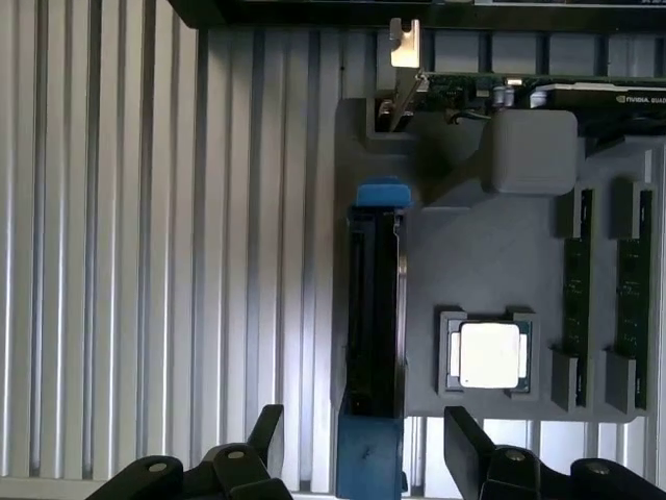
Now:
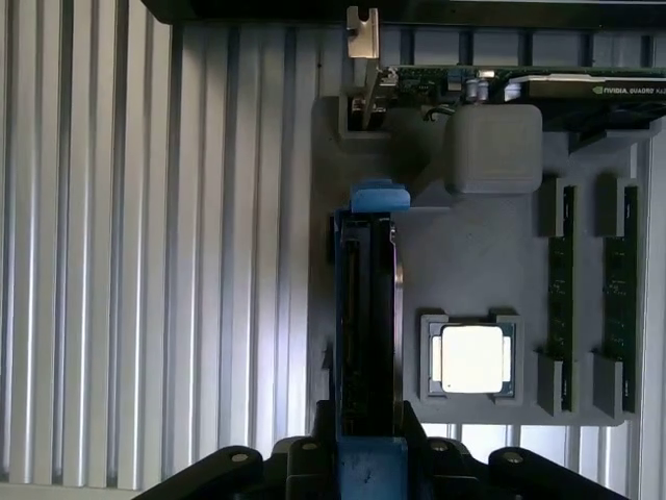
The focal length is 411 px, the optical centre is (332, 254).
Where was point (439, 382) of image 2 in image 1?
[457, 377]
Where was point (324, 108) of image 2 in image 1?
[348, 110]
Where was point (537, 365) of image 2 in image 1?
[552, 361]
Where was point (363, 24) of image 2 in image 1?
[406, 35]
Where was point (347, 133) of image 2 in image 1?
[374, 134]
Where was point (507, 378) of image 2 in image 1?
[523, 374]
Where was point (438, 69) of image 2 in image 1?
[468, 76]
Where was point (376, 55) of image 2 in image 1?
[417, 65]
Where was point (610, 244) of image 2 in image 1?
[624, 246]
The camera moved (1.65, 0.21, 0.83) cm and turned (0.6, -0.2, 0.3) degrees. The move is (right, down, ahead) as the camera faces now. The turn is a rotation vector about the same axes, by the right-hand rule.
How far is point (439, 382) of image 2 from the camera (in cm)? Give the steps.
Match in image 1: (457, 377)
Lens distortion: small
Without the rotation = (457, 377) rotated by (-0.6, 0.2, -0.3) degrees = (460, 381)
Disparity in x = 460 - 439 = 21 px
Pixels from centre = 460 - 332 = 128 px
Depth = (focal length * move right - pixels from centre * move ahead) / disparity = (411 * 1.65 - 128 * 0.83) / 21 = (678.15 - 106.24) / 21 = 571.91 / 21 = 27.2 cm
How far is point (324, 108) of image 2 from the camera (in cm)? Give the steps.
Match in image 1: (348, 110)
Lens distortion: small
Without the rotation = (348, 110) rotated by (-0.6, 0.2, -0.3) degrees = (349, 115)
Disparity in x = 349 - 324 = 25 px
Pixels from centre = 349 - 332 = 17 px
Depth = (focal length * move right - pixels from centre * move ahead) / disparity = (411 * 1.65 - 17 * 0.83) / 25 = (678.15 - 14.11) / 25 = 664.04 / 25 = 26.6 cm
